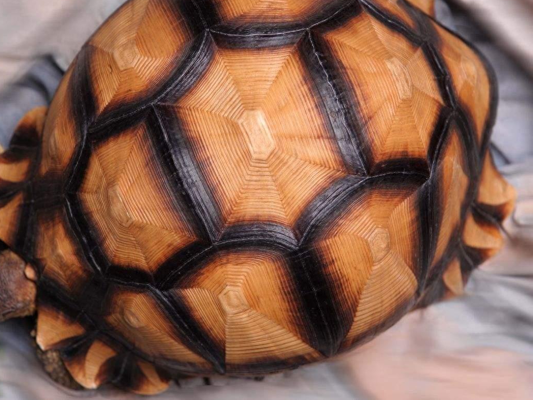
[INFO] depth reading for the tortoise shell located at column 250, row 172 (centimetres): 53.7
